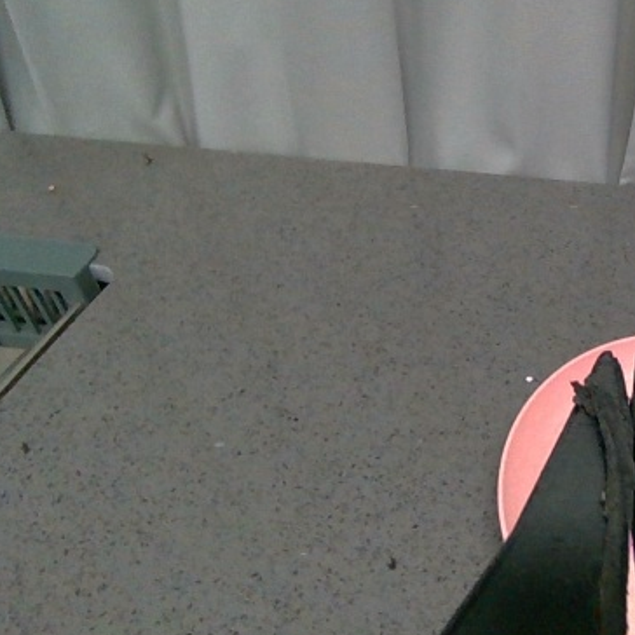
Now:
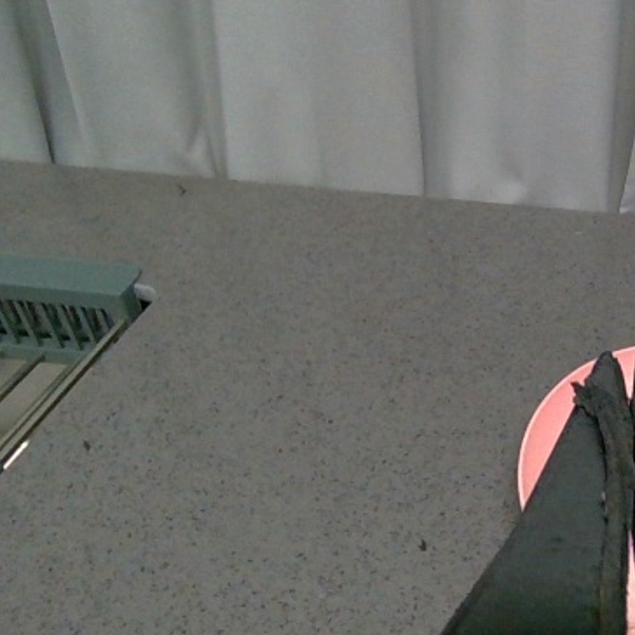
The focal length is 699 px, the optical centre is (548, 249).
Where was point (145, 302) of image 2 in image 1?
[103, 283]
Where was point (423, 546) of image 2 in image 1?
[392, 565]
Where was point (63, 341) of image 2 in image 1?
[19, 323]
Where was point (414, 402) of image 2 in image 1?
[389, 397]
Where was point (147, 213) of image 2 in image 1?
[110, 185]
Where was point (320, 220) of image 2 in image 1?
[296, 193]
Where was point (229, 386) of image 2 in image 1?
[187, 379]
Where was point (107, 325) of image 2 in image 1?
[63, 307]
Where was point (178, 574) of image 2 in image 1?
[117, 598]
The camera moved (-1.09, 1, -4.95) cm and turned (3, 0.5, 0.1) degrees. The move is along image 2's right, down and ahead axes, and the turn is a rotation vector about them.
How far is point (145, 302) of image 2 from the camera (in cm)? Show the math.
Match in image 1: (103, 283)
Lens distortion: small
Without the rotation = (103, 283) rotated by (-3, -0.5, -0.1) degrees = (93, 321)
Disparity in x = 93 - 145 = -52 px
Pixels from centre = 93 - 548 = -455 px
Depth = (focal length * move right - pixels from centre * move ahead) / disparity = (699 * (-1.09) - (-455) * (-4.95)) / (-52) = (-761.91 - 2252.25) / (-52) = -3014.16 / (-52) = 58.0 cm
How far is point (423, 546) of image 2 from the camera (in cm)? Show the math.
Match in image 1: (392, 565)
Lens distortion: small
Without the rotation = (392, 565) rotated by (-3, -0.5, -0.1) degrees = (382, 611)
Disparity in y = 611 - 546 = 65 px
Pixels from centre = 611 - 249 = 362 px
Depth = (focal length * move down - pixels from centre * move ahead) / disparity = (699 * 1 - 362 * (-4.95)) / 65 = (699 - (-1791.9)) / 65 = 2490.9 / 65 = 38.3 cm
